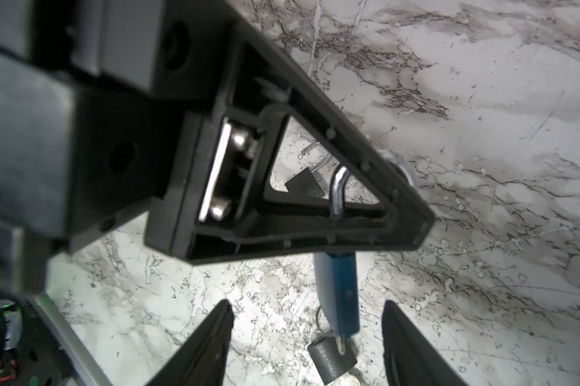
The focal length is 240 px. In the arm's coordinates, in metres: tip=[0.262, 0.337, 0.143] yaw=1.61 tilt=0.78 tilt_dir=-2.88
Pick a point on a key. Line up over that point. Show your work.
Key: pixel (348, 384)
Going straight down, the gripper lands at: (336, 280)
Gap right in the image ≈ 0.007 m
Gap up in the image ≈ -0.073 m
Image right, in the arm's axes = (cos(yaw), sin(yaw)) = (cos(1.61), sin(1.61)) = (-0.039, 0.999)
Image up, in the arm's axes = (-sin(yaw), cos(yaw)) = (-0.999, -0.039)
Move = gap right × image right + gap up × image up = 0.007 × (-0.039, 0.999) + (-0.073) × (-0.999, -0.039) = (0.073, 0.010) m
Goal = tip + move = (0.262, 0.337) + (0.073, 0.010) = (0.335, 0.347) m
Distance to move = √(0.073² + 0.010²) = 0.074 m
Lined up before the move (within 0.02 m)? 0.074 ≥ 0.02, so no
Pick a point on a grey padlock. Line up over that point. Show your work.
Grey padlock: pixel (332, 362)
Going straight down, the gripper lands at: (336, 280)
Gap right in the image ≈ -0.004 m
Gap up in the image ≈ -0.056 m
Image right, in the arm's axes = (cos(yaw), sin(yaw)) = (cos(1.61), sin(1.61)) = (-0.039, 0.999)
Image up, in the arm's axes = (-sin(yaw), cos(yaw)) = (-0.999, -0.039)
Move = gap right × image right + gap up × image up = -0.004 × (-0.039, 0.999) + (-0.056) × (-0.999, -0.039) = (0.056, -0.002) m
Goal = tip + move = (0.262, 0.337) + (0.056, -0.002) = (0.318, 0.335) m
Distance to move = √(0.056² + (-0.002)²) = 0.056 m
Lined up before the move (within 0.02 m)? 0.056 ≥ 0.02, so no
